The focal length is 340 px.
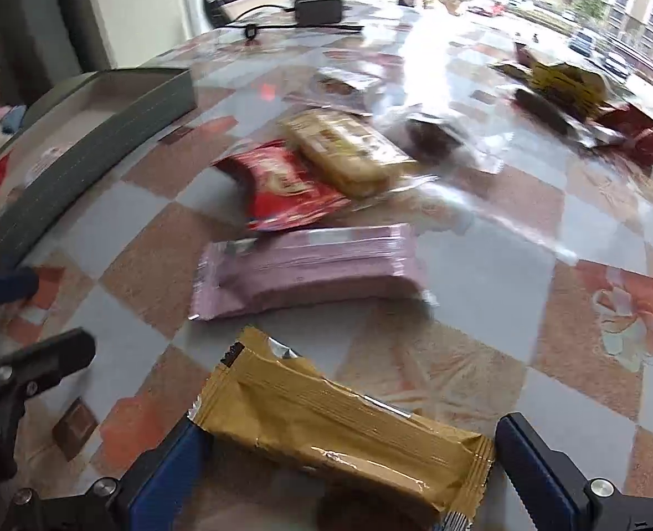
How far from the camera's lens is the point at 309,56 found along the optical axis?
0.31 metres

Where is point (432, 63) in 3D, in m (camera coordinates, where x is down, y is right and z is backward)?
(-0.210, 0.100, -0.293)

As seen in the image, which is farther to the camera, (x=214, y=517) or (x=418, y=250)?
(x=418, y=250)

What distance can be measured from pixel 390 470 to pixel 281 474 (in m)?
0.04

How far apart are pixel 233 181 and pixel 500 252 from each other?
145mm

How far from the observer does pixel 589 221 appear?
0.522ft

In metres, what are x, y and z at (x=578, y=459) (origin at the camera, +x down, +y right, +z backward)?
(0.071, 0.096, -0.088)

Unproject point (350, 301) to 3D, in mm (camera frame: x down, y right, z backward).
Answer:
(14, 10, -135)

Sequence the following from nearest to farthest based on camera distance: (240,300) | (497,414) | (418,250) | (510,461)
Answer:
(510,461) → (497,414) → (240,300) → (418,250)

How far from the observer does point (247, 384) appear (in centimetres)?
10.3

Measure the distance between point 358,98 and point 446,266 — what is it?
131 millimetres

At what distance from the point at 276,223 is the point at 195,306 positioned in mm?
48

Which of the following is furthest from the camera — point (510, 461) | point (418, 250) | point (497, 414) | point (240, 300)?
point (418, 250)

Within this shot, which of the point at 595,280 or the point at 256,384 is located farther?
the point at 595,280

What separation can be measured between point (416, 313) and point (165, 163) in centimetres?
18.5

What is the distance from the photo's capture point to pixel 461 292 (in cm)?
13.5

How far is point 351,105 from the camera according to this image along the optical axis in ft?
0.67

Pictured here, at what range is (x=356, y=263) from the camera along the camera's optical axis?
12.7 cm

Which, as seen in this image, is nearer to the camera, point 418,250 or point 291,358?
point 291,358

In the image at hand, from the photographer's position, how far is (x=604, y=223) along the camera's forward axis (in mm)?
159

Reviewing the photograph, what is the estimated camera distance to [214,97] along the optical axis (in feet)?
0.86

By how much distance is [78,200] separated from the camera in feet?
0.65
